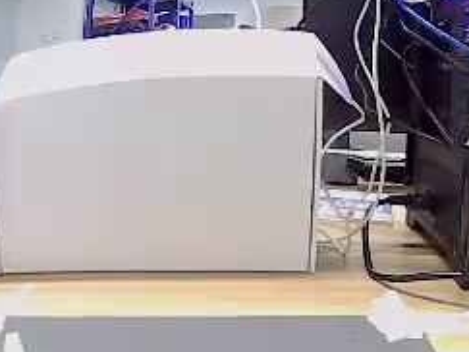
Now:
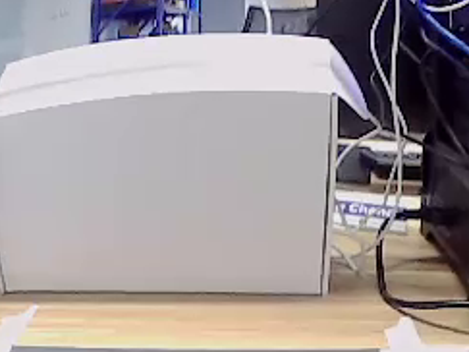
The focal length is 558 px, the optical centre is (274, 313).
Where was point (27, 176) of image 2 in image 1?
[28, 159]
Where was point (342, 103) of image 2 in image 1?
[327, 88]
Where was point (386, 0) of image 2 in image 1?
[369, 0]
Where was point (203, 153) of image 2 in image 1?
[195, 135]
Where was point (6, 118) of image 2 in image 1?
[10, 103]
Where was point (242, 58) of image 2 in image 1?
[233, 49]
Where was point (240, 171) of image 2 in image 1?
[230, 151]
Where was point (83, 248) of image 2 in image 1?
[79, 229]
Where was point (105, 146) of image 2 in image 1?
[102, 128]
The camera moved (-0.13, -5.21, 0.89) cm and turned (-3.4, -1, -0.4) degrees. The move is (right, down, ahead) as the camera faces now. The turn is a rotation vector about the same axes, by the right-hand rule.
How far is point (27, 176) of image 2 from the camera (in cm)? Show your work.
Same point in image 1: (28, 159)
Lens distortion: too large to triangulate
Estimated depth: about 45.5 cm
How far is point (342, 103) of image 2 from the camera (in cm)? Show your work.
Same point in image 1: (327, 88)
Lens distortion: too large to triangulate
Estimated depth: about 46.3 cm
